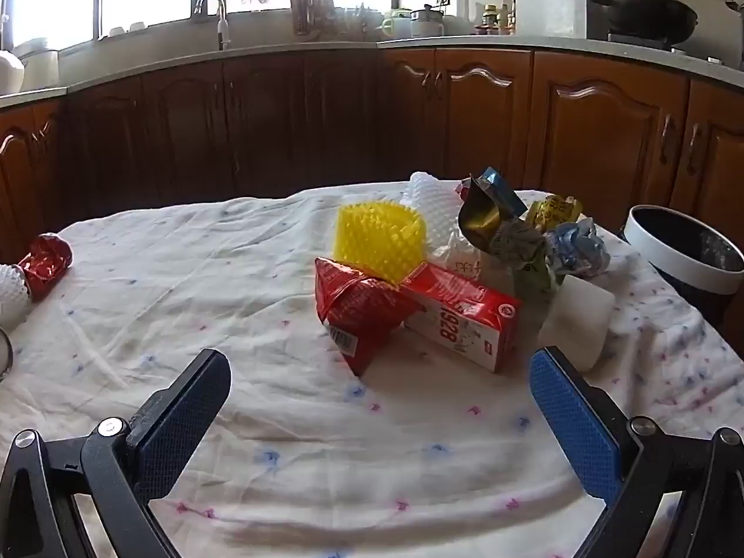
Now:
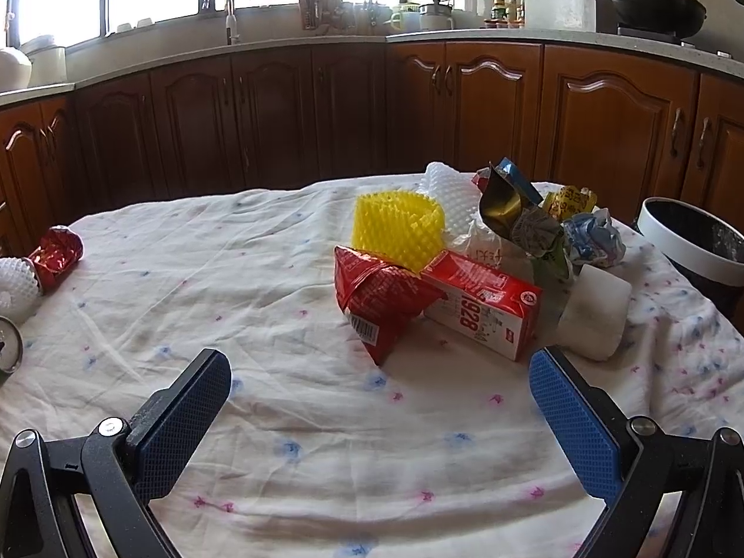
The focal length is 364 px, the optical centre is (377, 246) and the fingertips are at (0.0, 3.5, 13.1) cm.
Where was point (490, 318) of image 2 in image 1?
[469, 330]
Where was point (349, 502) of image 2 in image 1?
[326, 511]
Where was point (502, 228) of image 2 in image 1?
[481, 241]
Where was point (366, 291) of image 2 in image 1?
[345, 303]
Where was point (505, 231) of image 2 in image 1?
[483, 243]
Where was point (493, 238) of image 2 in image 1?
[472, 250]
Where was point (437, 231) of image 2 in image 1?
[418, 242]
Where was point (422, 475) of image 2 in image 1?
[398, 486]
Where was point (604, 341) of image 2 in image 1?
[585, 353]
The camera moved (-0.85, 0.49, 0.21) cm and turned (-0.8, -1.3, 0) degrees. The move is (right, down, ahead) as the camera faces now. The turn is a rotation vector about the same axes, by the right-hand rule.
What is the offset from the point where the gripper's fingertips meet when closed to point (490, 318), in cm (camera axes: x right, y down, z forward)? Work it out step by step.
Match in image 1: (469, 330)
Lens distortion: too large to triangulate
Estimated depth ≈ 22.5 cm
Right of the camera ≈ 7.3 cm
Down from the camera ≈ 4.7 cm
Offset = (right, down, depth) - fingertips = (7.3, 4.7, 22.5) - (0.0, 3.5, 13.1) = (7.3, 1.2, 9.4) cm
Is that point where the fingertips would close? no
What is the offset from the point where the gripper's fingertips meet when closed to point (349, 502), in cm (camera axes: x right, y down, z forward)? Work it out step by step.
Match in image 1: (326, 511)
Lens distortion: too large to triangulate
Estimated depth ≈ 14.6 cm
Right of the camera ≈ -1.4 cm
Down from the camera ≈ 12.6 cm
Offset = (right, down, depth) - fingertips = (-1.4, 12.6, 14.6) - (0.0, 3.5, 13.1) = (-1.4, 9.1, 1.5) cm
Is that point where the fingertips would close? no
